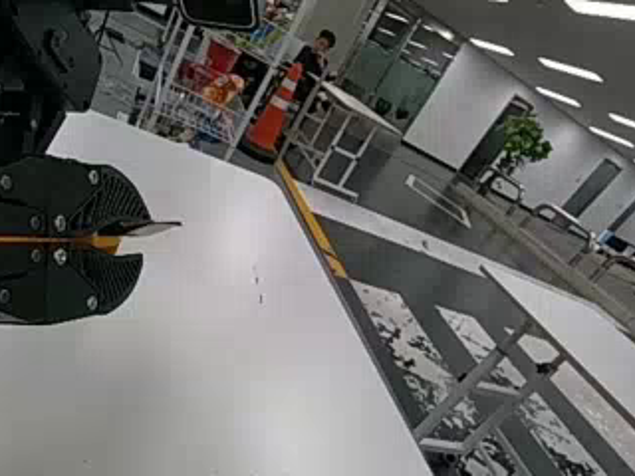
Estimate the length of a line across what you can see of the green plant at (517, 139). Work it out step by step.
Physical size ≈ 64.2 cm
Edges: (508, 120), (527, 161)
Size in pixels = √((527 − 508)² + (161 − 120)²) = 45 px
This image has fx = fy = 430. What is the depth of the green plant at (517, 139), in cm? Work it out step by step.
Depth = focal length × physical size / size in pixels = 430 × 64.2 / 45 = 613.5 cm
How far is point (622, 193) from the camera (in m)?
5.985
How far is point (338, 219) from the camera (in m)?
3.318
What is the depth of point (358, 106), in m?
3.674
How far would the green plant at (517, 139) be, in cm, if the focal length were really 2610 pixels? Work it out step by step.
Depth = focal length × physical size / size in pixels = 2610 × 64.2 / 45 = 3723.6 cm
